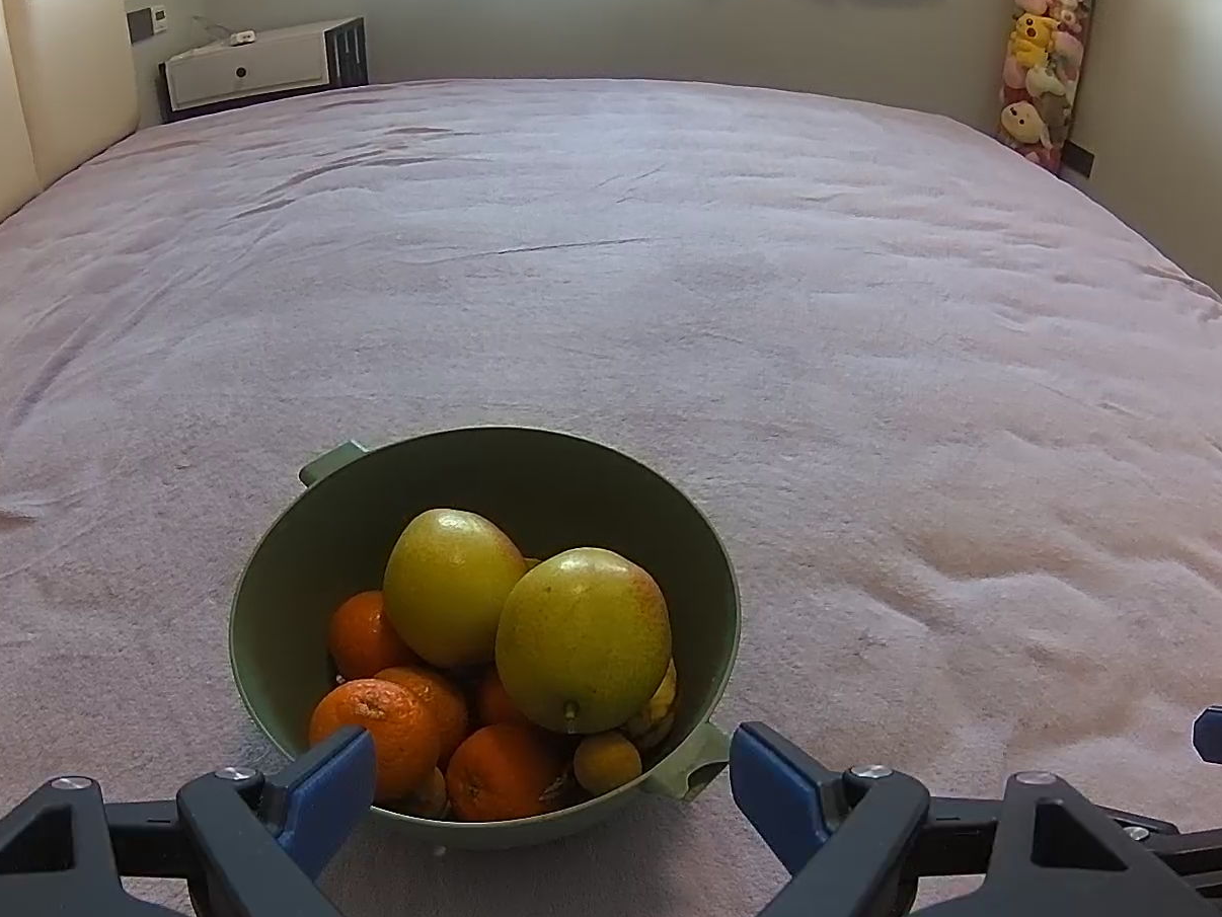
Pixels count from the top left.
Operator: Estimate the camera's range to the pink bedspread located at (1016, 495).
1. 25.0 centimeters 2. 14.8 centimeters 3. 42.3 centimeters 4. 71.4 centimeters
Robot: 3
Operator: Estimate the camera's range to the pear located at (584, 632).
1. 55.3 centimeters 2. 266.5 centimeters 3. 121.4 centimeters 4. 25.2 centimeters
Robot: 4
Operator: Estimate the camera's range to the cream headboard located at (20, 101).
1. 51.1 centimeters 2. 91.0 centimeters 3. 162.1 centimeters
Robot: 2
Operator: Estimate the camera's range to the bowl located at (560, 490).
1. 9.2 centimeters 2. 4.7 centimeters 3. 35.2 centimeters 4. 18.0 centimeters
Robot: 3
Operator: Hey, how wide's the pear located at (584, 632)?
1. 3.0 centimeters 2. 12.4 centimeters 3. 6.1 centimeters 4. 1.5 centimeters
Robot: 3
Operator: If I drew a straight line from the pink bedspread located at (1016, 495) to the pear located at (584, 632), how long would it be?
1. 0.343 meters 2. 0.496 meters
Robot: 1
